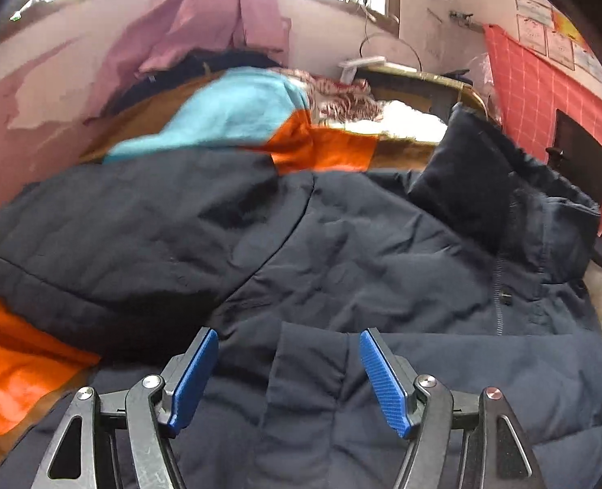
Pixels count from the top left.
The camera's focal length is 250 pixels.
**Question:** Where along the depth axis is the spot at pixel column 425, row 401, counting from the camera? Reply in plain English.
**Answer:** Approximately 0.061 m.

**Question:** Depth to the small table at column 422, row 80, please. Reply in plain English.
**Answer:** It's 0.486 m away.

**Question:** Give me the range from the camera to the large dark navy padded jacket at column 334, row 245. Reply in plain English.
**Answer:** Depth: 0.176 m.

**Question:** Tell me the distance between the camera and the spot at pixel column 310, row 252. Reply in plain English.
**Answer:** 0.170 m from the camera.

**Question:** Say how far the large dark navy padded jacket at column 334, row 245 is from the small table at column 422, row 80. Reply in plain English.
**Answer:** It's about 0.603 m.

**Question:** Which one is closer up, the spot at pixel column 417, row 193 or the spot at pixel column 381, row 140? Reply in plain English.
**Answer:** The spot at pixel column 417, row 193 is closer.

